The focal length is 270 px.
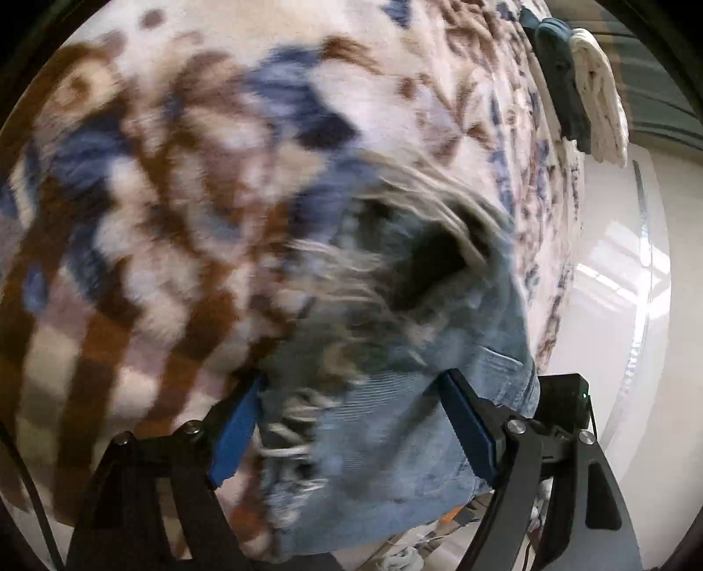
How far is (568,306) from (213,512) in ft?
3.470

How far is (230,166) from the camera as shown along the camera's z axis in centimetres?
7.6

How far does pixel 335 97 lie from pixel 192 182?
0.067m

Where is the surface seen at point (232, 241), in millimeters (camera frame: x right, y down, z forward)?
(-42, -20, 87)

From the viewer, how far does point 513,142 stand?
0.679ft

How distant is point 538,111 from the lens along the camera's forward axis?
0.257 meters

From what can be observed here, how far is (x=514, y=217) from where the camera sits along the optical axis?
0.235 meters

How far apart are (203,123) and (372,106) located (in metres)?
0.075

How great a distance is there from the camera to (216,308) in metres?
0.090

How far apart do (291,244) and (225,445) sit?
7.6 centimetres

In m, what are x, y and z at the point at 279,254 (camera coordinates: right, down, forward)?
(-0.028, -0.017, 0.098)

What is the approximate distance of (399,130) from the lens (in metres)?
0.114

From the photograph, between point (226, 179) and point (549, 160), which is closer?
point (226, 179)

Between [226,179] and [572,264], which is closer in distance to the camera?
[226,179]

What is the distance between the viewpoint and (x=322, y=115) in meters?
0.090

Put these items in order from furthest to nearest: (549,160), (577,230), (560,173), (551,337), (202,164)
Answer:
1. (577,230)
2. (551,337)
3. (560,173)
4. (549,160)
5. (202,164)

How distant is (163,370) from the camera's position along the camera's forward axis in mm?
81
